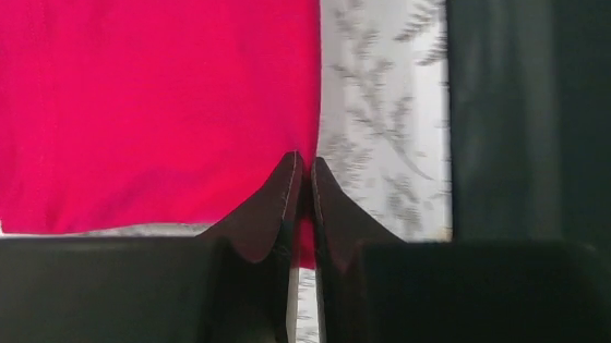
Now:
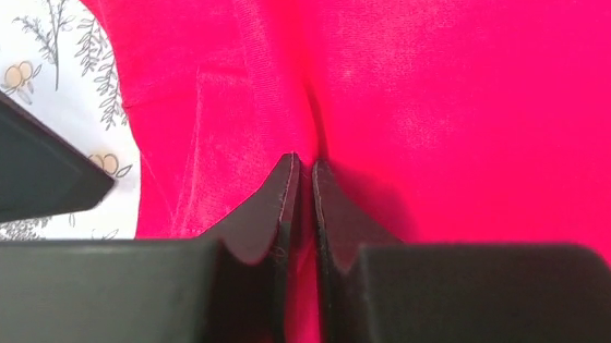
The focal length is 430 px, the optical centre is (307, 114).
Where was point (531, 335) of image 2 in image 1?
on the gripper
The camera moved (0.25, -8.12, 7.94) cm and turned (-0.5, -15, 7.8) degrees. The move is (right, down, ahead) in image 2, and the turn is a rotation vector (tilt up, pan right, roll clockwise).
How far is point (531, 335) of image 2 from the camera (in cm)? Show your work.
Match in image 1: it moves with the camera, so can't triangulate
Depth ≈ 2.9 cm
